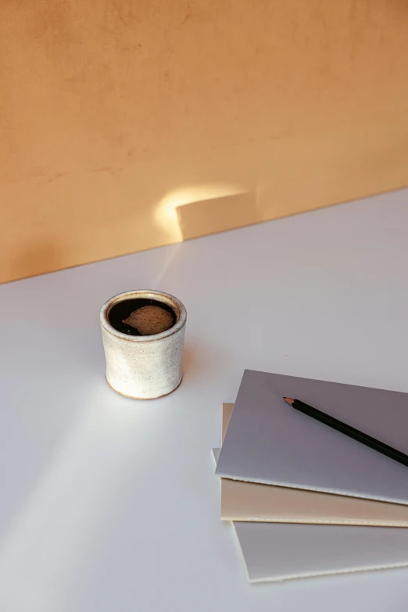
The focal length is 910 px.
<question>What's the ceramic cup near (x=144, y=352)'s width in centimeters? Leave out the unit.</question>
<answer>7.2</answer>
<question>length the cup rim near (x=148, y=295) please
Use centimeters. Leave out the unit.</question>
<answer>7.9</answer>
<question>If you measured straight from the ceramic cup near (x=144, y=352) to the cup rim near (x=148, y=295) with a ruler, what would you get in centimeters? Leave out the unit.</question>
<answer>7.2</answer>
